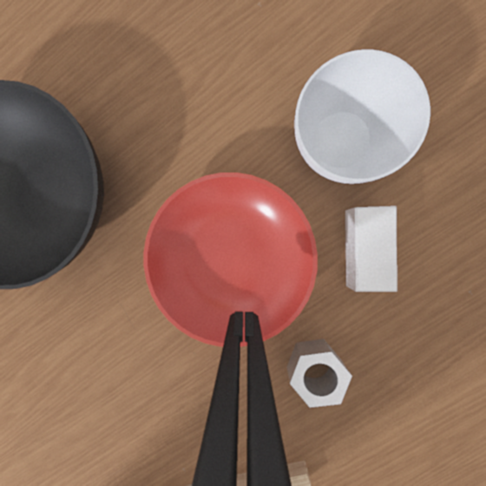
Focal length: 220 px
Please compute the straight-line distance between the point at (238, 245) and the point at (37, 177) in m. 0.185
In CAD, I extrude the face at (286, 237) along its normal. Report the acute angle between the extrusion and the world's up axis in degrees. 36
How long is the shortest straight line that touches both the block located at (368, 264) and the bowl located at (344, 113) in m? 0.017
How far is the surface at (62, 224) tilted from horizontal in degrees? 0
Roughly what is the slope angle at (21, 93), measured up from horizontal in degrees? 69
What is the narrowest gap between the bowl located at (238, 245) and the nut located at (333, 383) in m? 0.025
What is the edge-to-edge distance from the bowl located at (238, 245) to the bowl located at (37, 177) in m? 0.035
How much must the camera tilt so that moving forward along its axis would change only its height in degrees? 5
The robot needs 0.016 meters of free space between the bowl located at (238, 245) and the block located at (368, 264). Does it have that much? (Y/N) Y
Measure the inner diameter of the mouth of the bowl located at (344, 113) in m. 0.077
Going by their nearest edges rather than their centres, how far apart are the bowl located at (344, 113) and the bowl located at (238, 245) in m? 0.024
